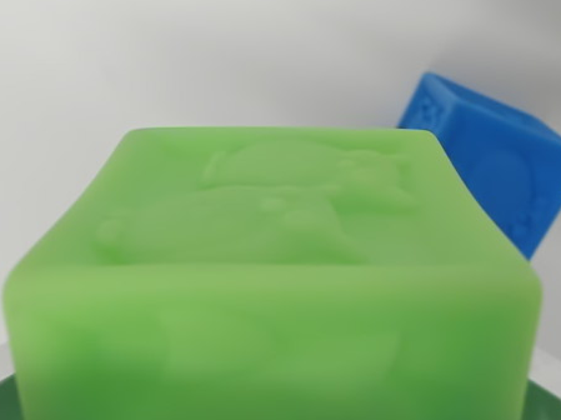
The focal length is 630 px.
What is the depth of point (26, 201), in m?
0.286
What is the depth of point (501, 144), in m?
0.226
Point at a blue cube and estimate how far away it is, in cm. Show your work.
Pixel: (519, 168)
Edge pixels: (411, 100), (560, 208)
Size in pixels = sqrt((560 - 411)^2 + (208 - 100)^2) = 184 px
Physical size: about 7.1 cm
Depth = focal length * physical size / size in pixels = 630 * 7.1 / 184 = 24.3 cm
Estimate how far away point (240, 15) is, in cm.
26.2
